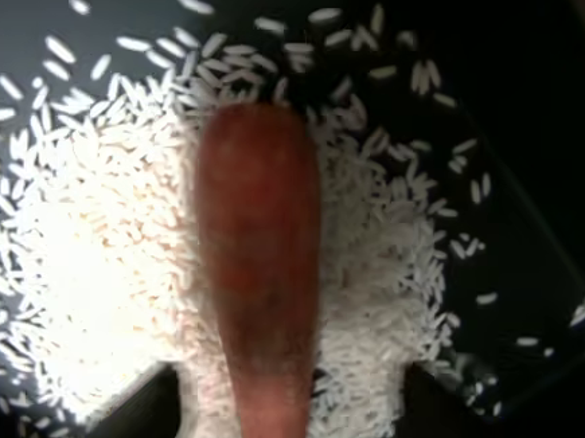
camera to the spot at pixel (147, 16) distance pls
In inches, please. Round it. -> 4in
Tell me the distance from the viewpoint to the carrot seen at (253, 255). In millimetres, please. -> 88mm
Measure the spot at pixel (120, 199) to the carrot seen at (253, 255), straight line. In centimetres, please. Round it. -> 4cm
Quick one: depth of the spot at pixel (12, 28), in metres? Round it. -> 0.09m
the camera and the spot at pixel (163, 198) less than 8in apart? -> yep
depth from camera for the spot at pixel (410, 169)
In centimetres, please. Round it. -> 12cm
